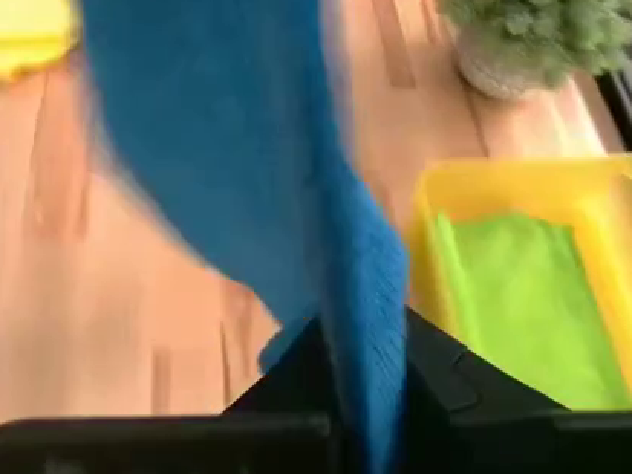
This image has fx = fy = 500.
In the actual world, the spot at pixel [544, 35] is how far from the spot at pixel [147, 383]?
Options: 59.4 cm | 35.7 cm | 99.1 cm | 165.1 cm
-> 35.7 cm
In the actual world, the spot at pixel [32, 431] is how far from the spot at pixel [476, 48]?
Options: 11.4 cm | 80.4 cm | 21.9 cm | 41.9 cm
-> 41.9 cm
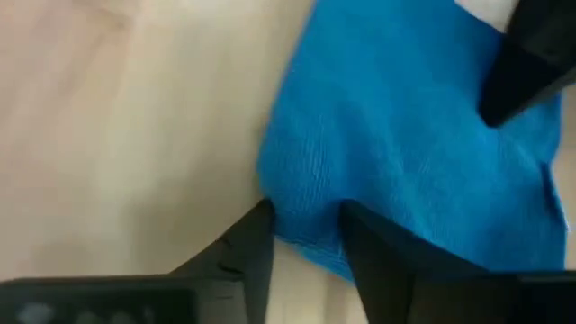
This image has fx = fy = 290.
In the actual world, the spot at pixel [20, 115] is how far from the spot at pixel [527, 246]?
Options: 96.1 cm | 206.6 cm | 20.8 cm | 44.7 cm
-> 20.8 cm
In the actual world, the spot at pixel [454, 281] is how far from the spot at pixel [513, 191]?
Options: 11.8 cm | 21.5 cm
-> 11.8 cm
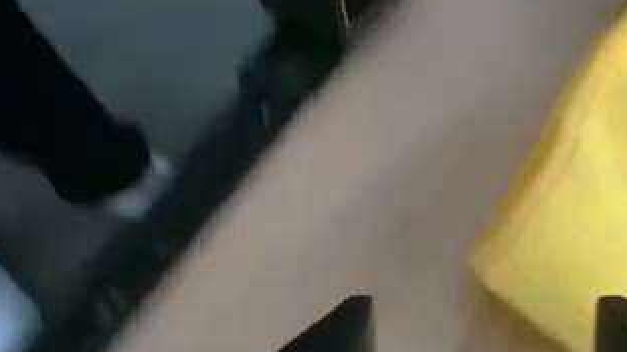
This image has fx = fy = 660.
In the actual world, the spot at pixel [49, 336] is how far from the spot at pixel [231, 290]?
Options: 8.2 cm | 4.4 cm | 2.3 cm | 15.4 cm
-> 4.4 cm
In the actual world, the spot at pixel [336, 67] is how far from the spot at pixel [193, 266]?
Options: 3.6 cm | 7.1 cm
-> 7.1 cm
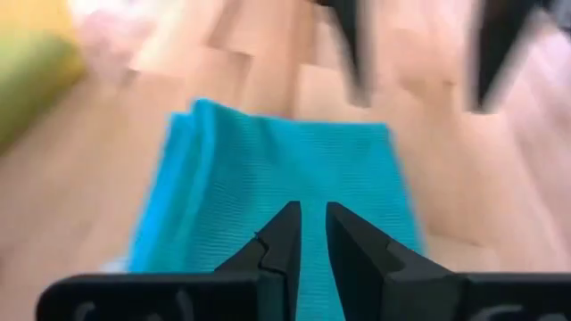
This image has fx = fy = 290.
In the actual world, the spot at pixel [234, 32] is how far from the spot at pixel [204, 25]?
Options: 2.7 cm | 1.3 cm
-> 2.7 cm
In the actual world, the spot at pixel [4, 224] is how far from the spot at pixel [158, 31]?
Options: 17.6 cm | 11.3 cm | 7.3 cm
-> 17.6 cm
